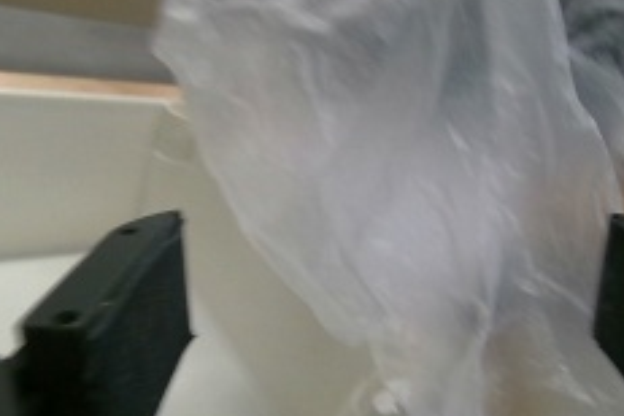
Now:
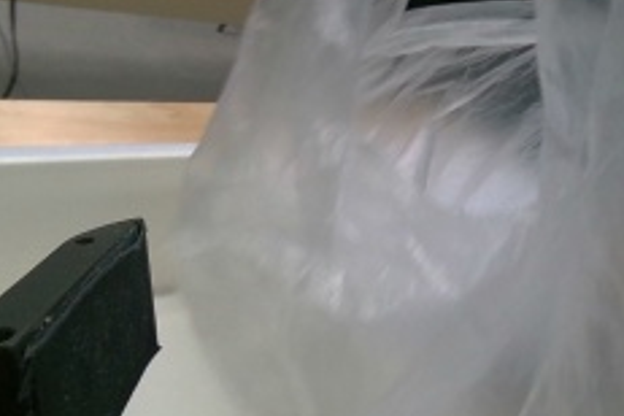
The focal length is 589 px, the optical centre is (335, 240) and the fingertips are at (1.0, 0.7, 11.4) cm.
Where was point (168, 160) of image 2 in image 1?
[142, 107]
